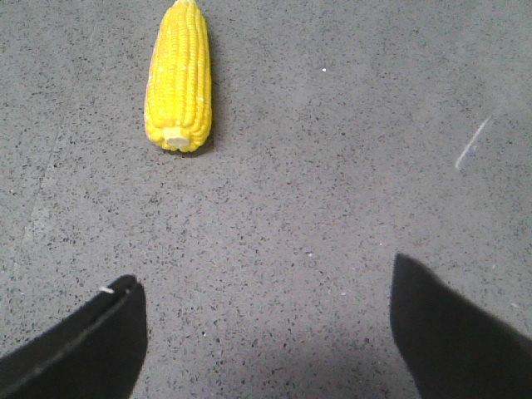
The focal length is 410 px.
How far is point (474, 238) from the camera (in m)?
0.31
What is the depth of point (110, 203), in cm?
30.3
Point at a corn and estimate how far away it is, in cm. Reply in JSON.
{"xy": [178, 112], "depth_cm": 30.0}
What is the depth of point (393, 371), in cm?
25.3
